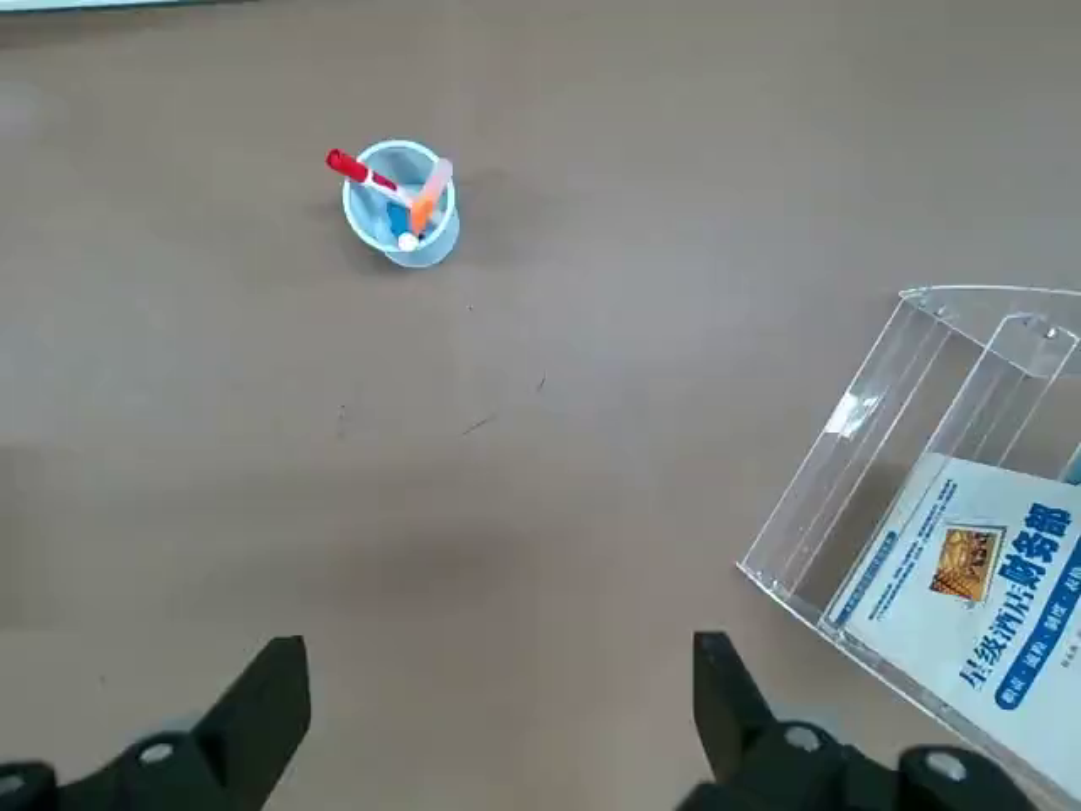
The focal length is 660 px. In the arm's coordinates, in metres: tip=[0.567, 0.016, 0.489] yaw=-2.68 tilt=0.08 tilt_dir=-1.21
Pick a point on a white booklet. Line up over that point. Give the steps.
White booklet: at (980, 583)
Spot straight below the gripper: (532, 445)
Gap right in the image ≈ 0.321 m
Gap up in the image ≈ -0.084 m
Image right, in the arm's axes = (cos(yaw), sin(yaw)) = (cos(-2.68), sin(-2.68)) = (-0.895, -0.445)
Image up, in the arm's axes = (-sin(yaw), cos(yaw)) = (0.445, -0.895)
Move = gap right × image right + gap up × image up = 0.321 × (-0.895, -0.445) + (-0.084) × (0.445, -0.895) = (-0.325, -0.068) m
New position = tip + move = (0.567, 0.016) + (-0.325, -0.068) = (0.242, -0.052) m
Distance to move = √((-0.325)² + (-0.068)²) = 0.332 m
Lined up already (within 0.02 m)? 0.332 ≥ 0.02, so no
